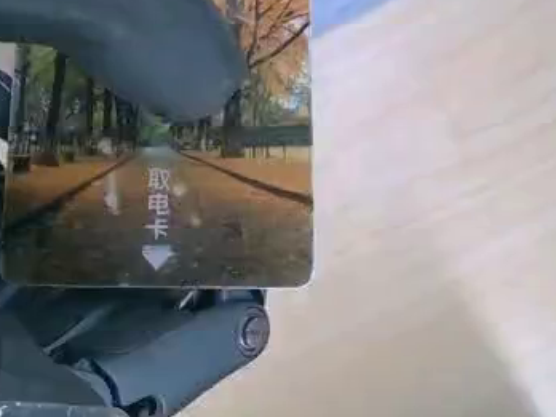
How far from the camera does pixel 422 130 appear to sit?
0.263 meters

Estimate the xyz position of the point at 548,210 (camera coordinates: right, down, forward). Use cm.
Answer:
(11.5, 0.0, 30.7)

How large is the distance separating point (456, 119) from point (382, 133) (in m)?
0.029

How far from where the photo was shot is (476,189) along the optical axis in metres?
0.288

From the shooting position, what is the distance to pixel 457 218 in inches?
11.58

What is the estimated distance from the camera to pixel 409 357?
336 mm

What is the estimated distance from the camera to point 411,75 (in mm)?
248

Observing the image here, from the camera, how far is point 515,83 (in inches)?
10.37

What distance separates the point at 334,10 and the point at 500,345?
0.223 meters

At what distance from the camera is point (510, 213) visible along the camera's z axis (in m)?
0.301

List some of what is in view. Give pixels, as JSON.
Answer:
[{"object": "autumn-avenue hotel key card", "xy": [162, 194]}]

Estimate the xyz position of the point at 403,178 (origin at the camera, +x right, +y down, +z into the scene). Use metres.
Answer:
(0.048, -0.012, 0.274)

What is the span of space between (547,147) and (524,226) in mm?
39

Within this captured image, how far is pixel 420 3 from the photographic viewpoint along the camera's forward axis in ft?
0.763
